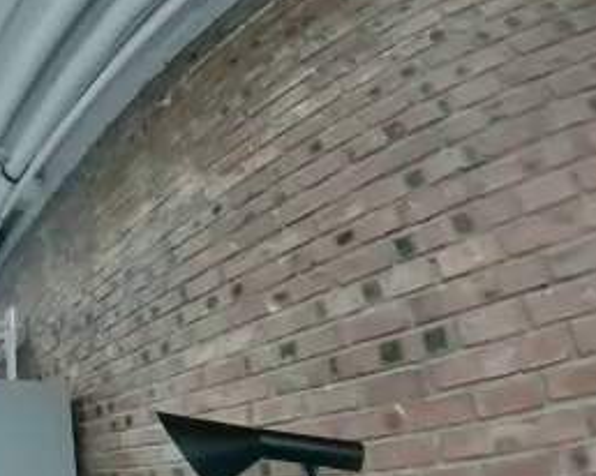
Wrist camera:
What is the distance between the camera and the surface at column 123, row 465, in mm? 765mm.
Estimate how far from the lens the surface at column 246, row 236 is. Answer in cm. 87.0cm.
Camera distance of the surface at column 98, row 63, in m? 1.139m.
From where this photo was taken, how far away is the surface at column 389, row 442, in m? 0.575m.
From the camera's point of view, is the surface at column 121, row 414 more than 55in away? No.
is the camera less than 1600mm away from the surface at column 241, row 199 Yes.
